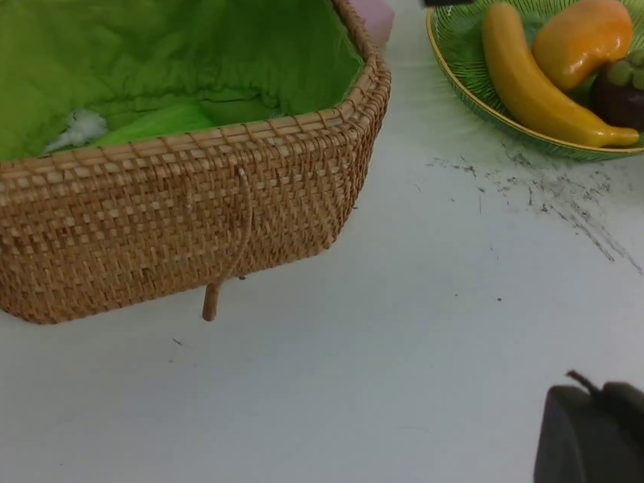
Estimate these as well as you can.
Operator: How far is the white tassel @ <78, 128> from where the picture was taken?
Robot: approximately 44.8 cm
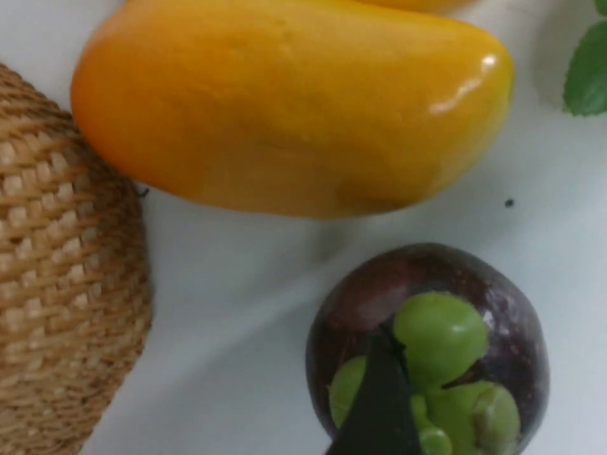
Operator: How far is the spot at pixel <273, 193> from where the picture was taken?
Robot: approximately 14.2 cm
